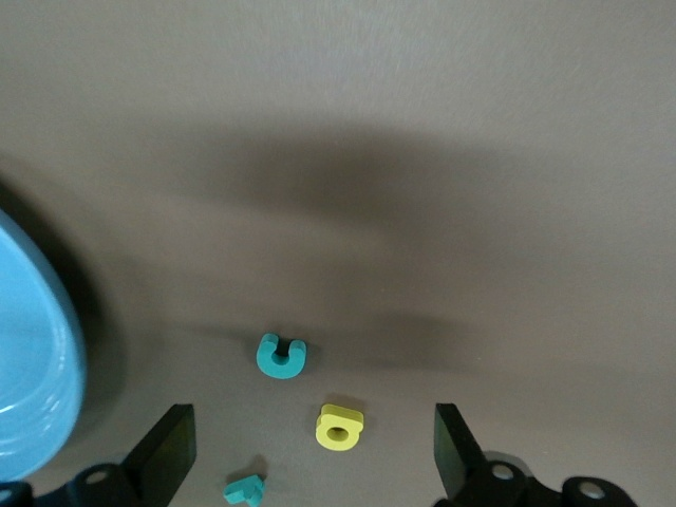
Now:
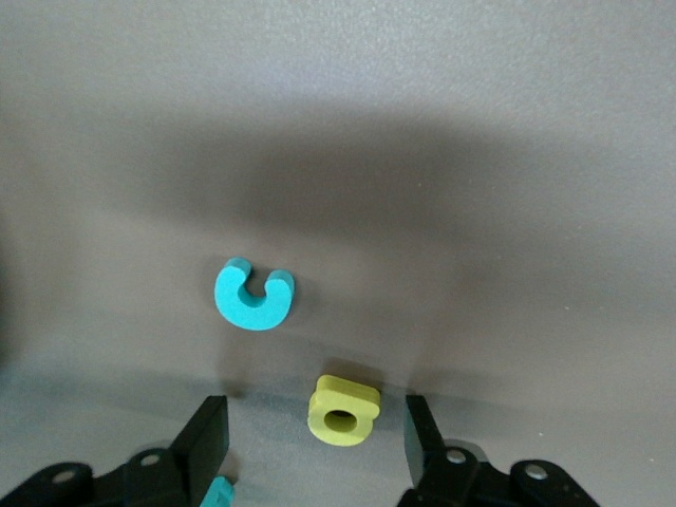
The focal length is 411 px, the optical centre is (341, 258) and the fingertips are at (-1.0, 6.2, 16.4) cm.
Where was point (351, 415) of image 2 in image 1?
[345, 430]
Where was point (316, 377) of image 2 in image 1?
[321, 405]
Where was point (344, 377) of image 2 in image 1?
[339, 405]
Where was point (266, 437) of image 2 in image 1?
[287, 447]
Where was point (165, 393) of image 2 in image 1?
[220, 419]
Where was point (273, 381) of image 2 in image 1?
[292, 409]
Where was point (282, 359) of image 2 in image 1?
[299, 395]
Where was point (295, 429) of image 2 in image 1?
[306, 440]
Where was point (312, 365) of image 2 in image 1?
[318, 398]
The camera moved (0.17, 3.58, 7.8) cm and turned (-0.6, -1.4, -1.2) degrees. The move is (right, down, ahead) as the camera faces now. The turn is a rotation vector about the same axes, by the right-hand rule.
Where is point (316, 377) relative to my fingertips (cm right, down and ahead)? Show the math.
Match in image 1: (321, 405)
Lens distortion: small
Without the rotation = (321, 405) rotated by (0.6, 1.4, 1.2) degrees = (328, 400)
Parallax in y = 400 − 377 = 23 px
Pixels from centre = 400 − 258 = 142 px
Depth = (focal length × move down − pixels from centre × move ahead) / parallax = (411 × 3.58 − 142 × 7.8) / 23 = (1471.38 − 1107.6) / 23 = 363.78 / 23 = 15.8 cm
Right of the camera = (x − centre x) × depth / focal length = (316 − 341) × 15.8 / 411 = -1.0 cm
Down from the camera = (y − centre y) × depth / focal length = (377 − 258) × 15.8 / 411 = 4.6 cm
Offset = (right, down, depth) − fingertips = (-1.0, 4.6, 15.8) − (-1.0, 6.2, 16.4) = (0.0, -1.6, -0.6) cm
Between the fingers? maybe
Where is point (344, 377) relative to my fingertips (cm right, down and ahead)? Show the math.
Match in image 1: (339, 405)
Lens distortion: small
Without the rotation = (339, 405) rotated by (0.6, 1.4, 1.2) degrees = (346, 400)
Parallax in y = 400 − 377 = 23 px
Pixels from centre = 400 − 258 = 142 px
Depth = (focal length × move down − pixels from centre × move ahead) / parallax = (411 × 3.58 − 142 × 7.8) / 23 = (1471.38 − 1107.6) / 23 = 363.78 / 23 = 15.8 cm
Right of the camera = (x − centre x) × depth / focal length = (344 − 341) × 15.8 / 411 = 0.1 cm
Down from the camera = (y − centre y) × depth / focal length = (377 − 258) × 15.8 / 411 = 4.6 cm
Offset = (right, down, depth) − fingertips = (0.1, 4.6, 15.8) − (-1.0, 6.2, 16.4) = (1.1, -1.6, -0.6) cm
Between the fingers? maybe
